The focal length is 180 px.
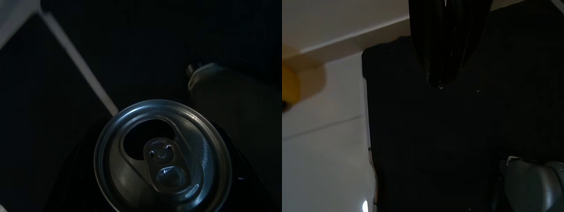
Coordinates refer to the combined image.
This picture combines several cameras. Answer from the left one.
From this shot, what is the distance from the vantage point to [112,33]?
47.5 centimetres

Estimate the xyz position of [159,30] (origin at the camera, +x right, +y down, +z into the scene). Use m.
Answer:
(0.048, -0.195, 0.451)

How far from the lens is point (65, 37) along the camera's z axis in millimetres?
493

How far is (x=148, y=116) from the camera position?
8.5 cm

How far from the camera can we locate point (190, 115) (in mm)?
82

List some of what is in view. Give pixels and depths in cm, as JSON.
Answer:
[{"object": "can", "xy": [163, 158], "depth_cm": 7.2}]

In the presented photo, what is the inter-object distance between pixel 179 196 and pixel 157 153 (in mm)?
18

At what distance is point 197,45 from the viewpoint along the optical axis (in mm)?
439

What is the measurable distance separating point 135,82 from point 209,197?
1.466 feet

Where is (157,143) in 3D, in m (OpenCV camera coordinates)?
(0.007, 0.016, 0.075)

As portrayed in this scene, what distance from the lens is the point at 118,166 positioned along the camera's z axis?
72mm

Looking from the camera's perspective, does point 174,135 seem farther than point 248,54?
No

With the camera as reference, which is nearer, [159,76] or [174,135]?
[174,135]

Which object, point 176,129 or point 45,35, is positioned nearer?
point 176,129

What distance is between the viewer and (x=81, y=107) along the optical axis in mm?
531

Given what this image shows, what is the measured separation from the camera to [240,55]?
42.1cm

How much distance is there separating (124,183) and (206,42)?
443 millimetres

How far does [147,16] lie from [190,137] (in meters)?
0.444
